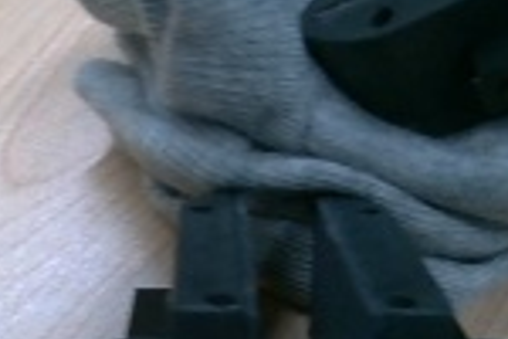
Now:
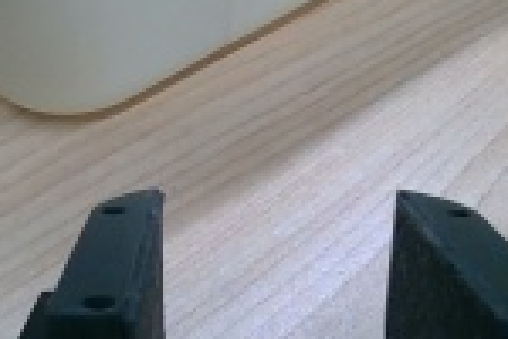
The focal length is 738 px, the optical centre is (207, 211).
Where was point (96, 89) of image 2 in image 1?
out of view
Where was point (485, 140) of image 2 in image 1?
out of view
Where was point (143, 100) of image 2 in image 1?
out of view
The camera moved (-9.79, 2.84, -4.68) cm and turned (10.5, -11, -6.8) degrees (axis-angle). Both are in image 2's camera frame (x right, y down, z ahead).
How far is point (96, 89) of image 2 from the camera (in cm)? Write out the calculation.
In image 1: out of view, so can't triangulate
Depth ≈ 17.9 cm
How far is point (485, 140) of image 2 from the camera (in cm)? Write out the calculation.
In image 1: out of view, so can't triangulate
Depth ≈ 17.8 cm
